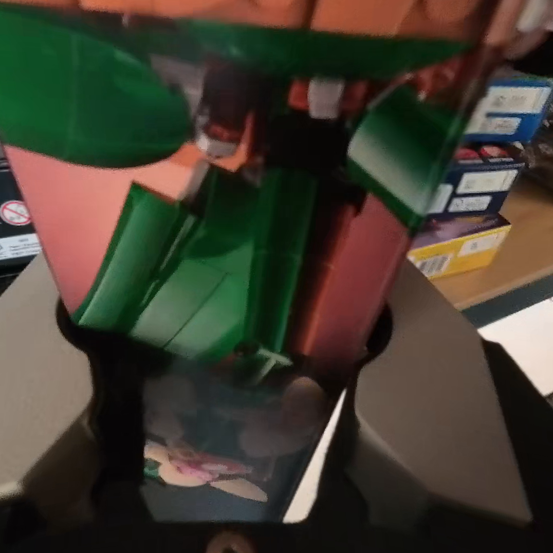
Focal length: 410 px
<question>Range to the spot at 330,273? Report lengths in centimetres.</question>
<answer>Close to 6.9 centimetres.</answer>
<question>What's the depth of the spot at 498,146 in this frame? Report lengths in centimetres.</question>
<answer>That's 32.1 centimetres.</answer>
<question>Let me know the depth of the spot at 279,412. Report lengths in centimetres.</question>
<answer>Estimated at 9.6 centimetres.</answer>
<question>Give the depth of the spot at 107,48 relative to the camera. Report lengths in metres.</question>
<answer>The camera is 0.047 metres from the spot at 107,48.</answer>
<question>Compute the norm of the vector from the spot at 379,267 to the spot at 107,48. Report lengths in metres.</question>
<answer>roughly 0.049 metres</answer>
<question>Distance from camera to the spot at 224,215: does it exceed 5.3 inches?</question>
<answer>No.</answer>
